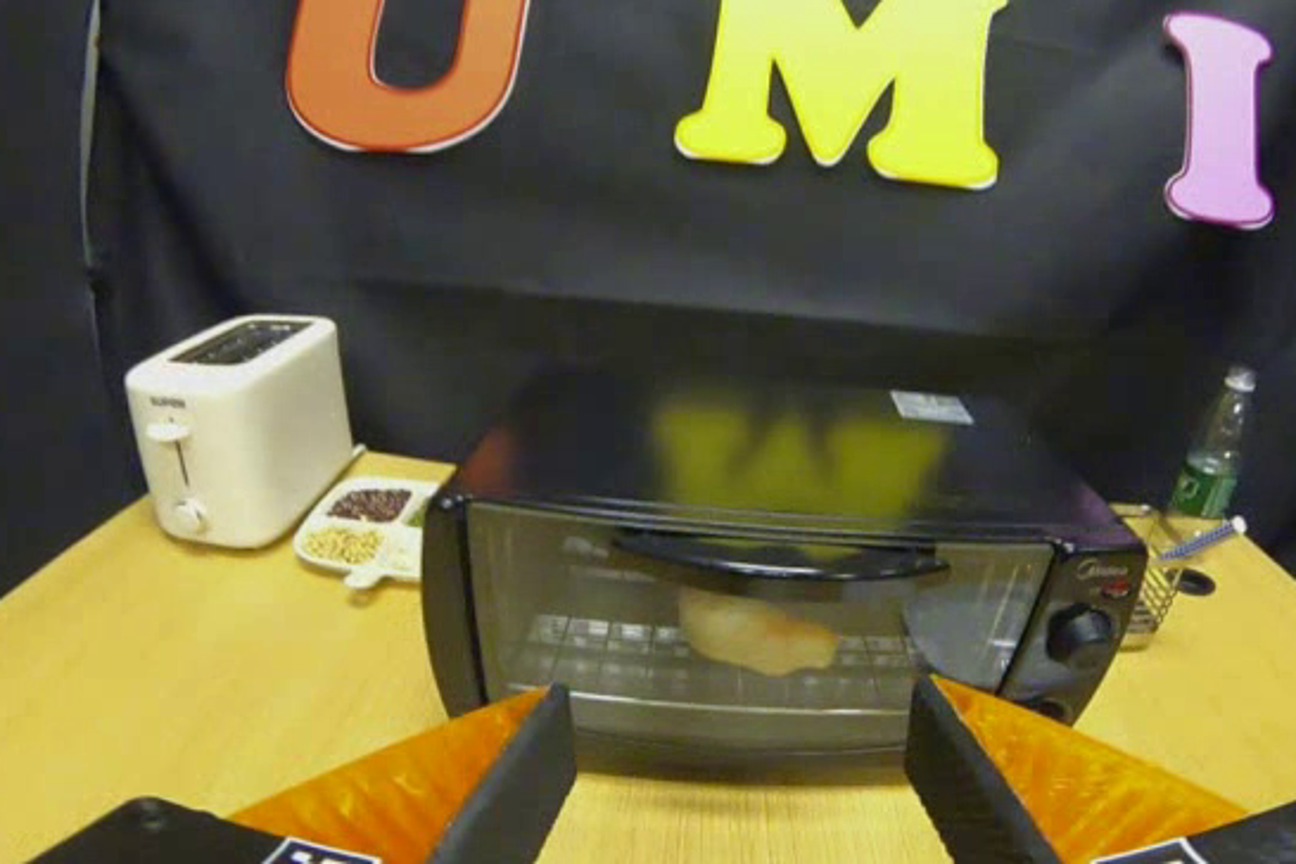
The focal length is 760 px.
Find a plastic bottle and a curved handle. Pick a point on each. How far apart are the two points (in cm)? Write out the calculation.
Plastic bottle: pixel (1214, 454), depth ≈ 57.6 cm
Curved handle: pixel (677, 549), depth ≈ 28.1 cm
Gap across the image ≈ 43.4 cm
Depth gap = 57.6 - 28.1 = 29.5 cm
Total distance = sqrt(gap across the image^2 + depth gap^2) = sqrt(43.4^2 + 29.5^2) = 52.5 cm
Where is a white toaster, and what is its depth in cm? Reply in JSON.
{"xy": [233, 395], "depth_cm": 43.3}
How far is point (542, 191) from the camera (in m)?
0.695
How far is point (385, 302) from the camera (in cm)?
70.7
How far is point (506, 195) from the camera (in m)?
0.693
